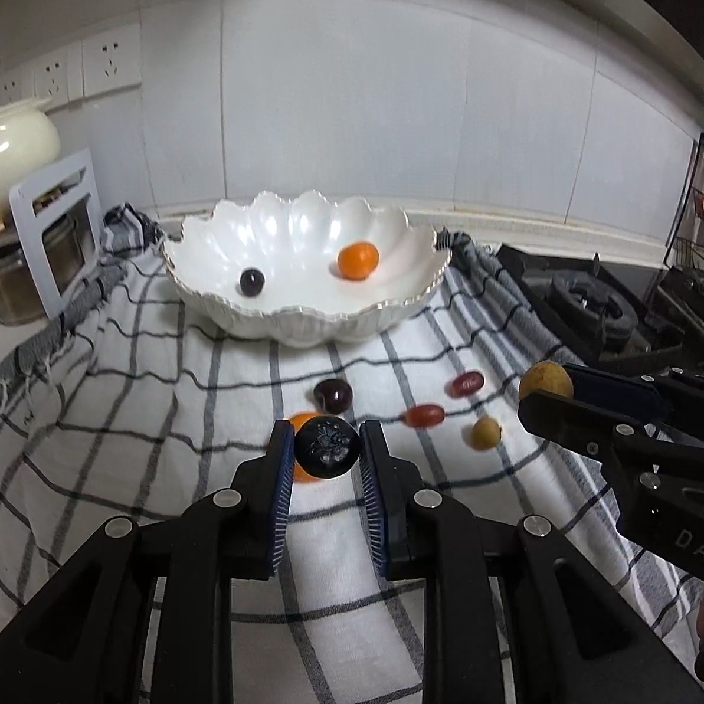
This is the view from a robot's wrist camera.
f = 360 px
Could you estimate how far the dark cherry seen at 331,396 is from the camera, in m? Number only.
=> 0.255
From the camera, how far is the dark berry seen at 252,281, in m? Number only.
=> 0.360
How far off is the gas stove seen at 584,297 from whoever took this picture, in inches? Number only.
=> 13.2
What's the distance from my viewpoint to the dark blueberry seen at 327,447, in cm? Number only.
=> 11.5
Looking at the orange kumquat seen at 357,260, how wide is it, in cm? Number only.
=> 4.7
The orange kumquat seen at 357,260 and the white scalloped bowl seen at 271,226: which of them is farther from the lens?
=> white scalloped bowl
